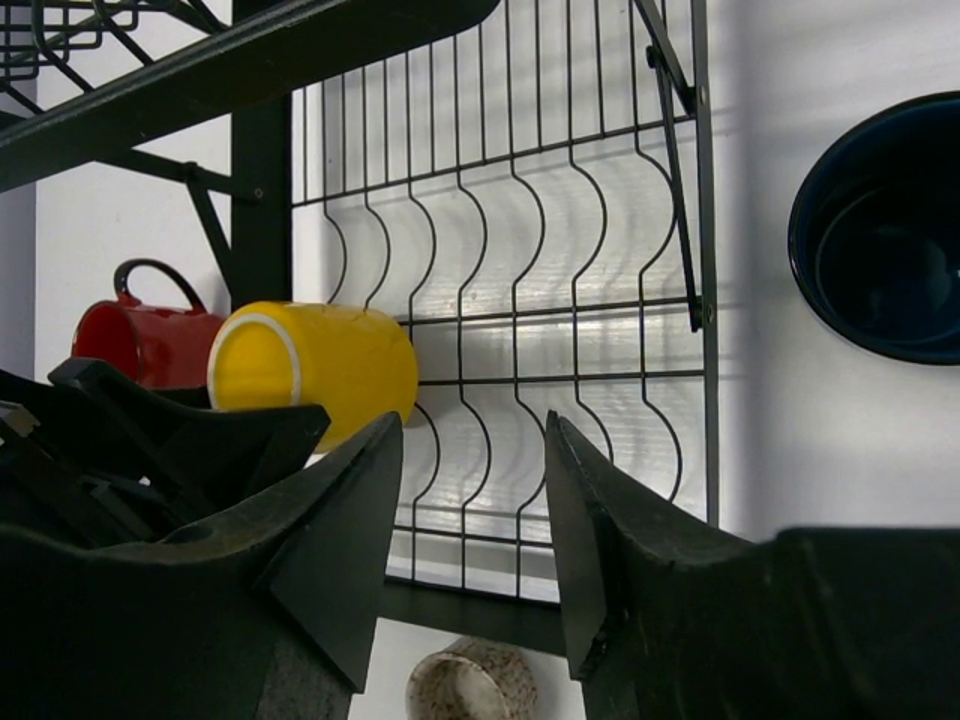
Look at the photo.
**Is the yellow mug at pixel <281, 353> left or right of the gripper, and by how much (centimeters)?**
Roughly 10.1 cm to the left for the yellow mug at pixel <281, 353>.

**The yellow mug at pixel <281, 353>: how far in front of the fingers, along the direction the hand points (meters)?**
0.107 m ahead.

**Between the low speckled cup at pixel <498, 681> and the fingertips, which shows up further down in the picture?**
In the picture, the low speckled cup at pixel <498, 681> appears further down.

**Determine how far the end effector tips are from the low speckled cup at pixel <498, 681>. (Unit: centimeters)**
Estimated at 23.6 cm.

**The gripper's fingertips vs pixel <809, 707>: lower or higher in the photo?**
In the photo, the gripper's fingertips appear higher than pixel <809, 707>.

